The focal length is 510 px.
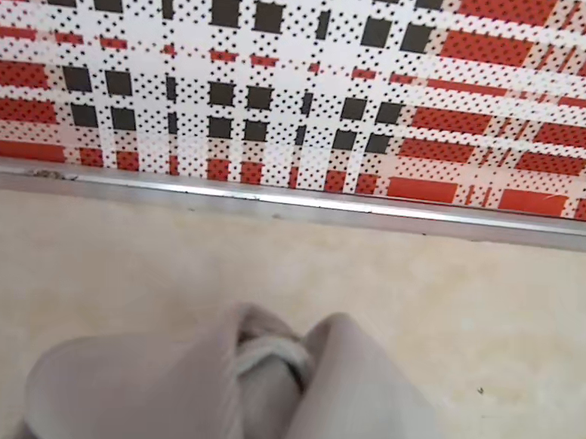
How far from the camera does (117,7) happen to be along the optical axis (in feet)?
1.172

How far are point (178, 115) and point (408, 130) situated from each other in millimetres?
198

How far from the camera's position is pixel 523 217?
0.491m

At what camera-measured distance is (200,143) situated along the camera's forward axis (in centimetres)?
45.2

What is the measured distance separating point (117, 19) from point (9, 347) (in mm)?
219

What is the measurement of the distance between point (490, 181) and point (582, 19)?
0.161 m

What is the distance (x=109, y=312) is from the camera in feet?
1.148

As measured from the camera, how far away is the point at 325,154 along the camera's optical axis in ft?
1.526

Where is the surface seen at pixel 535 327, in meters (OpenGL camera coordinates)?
(0.191, -0.080, -0.396)

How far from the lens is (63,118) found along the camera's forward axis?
426 millimetres

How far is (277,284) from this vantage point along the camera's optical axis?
384mm

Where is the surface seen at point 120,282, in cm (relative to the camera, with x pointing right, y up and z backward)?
(-12.3, -4.3, -36.6)

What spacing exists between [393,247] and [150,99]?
9.02 inches

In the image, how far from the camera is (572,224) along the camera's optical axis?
494mm

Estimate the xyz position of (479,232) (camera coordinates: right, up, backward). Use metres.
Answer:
(0.170, -0.012, -0.460)

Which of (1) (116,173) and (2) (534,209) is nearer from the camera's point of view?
(1) (116,173)

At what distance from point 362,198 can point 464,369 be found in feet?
0.588

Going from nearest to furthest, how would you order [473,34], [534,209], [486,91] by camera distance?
[473,34] → [486,91] → [534,209]

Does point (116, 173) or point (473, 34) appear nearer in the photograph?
point (473, 34)

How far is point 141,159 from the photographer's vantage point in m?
0.460

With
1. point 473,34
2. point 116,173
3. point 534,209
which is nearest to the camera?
point 473,34

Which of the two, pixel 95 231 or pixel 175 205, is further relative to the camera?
pixel 175 205

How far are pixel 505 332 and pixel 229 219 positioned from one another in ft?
0.765
